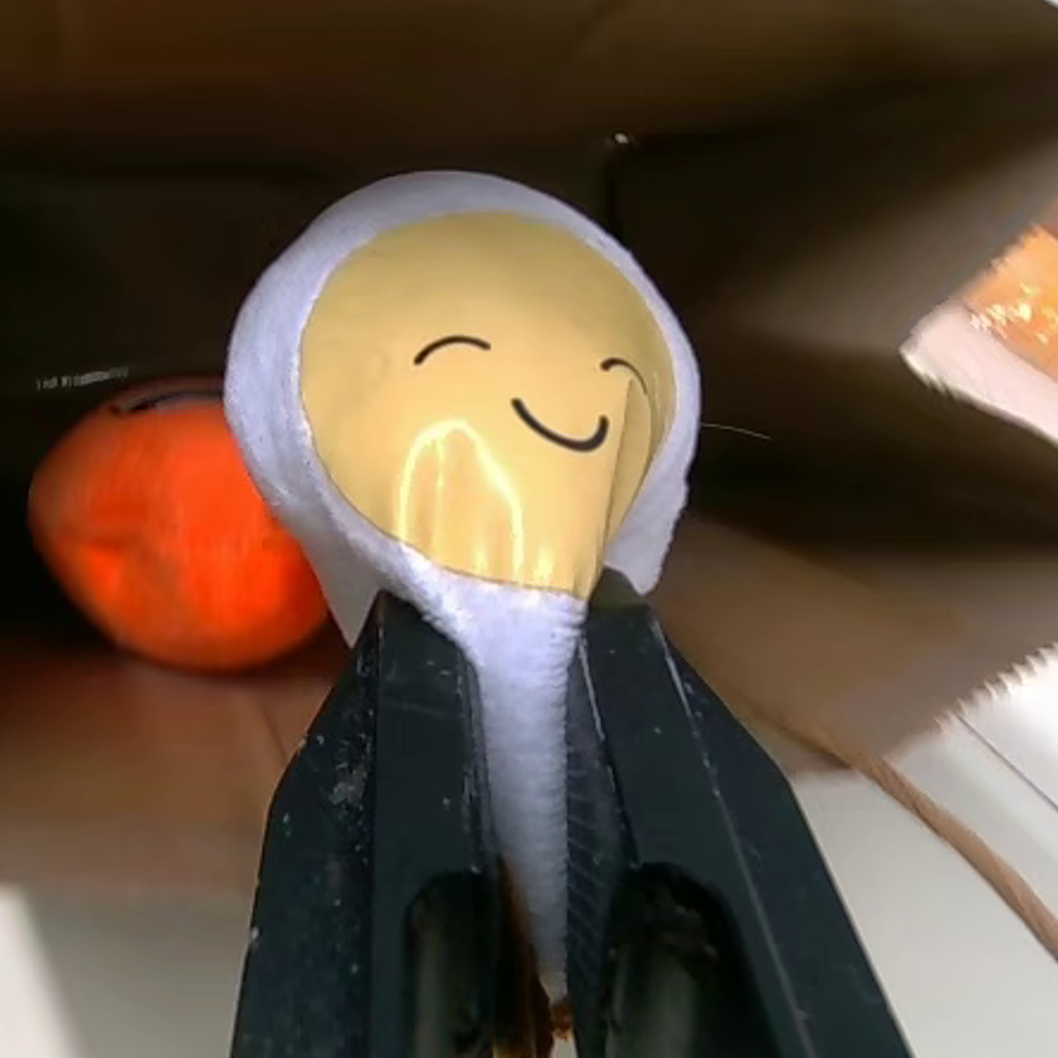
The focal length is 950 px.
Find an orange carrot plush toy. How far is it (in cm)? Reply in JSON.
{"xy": [158, 534], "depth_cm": 15.6}
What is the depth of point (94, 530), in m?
0.160
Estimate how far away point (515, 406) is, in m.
0.088
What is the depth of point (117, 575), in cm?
15.9
